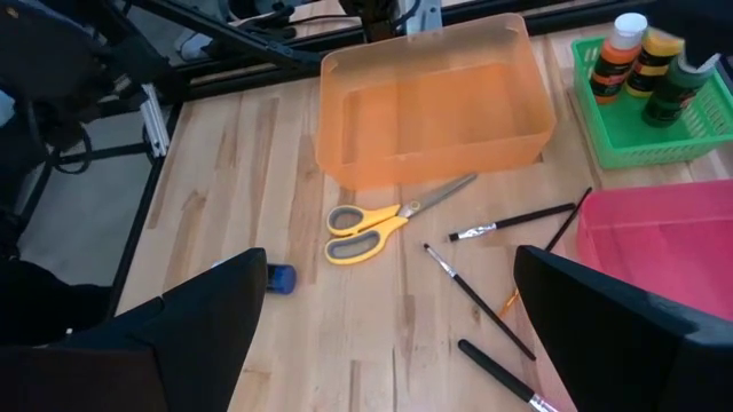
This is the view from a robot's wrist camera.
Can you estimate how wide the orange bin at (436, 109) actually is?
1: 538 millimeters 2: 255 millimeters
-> 2
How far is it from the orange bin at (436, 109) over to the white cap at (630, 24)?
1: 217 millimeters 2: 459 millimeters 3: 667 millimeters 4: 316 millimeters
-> 1
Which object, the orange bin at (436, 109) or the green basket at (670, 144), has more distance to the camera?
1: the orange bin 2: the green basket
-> 1
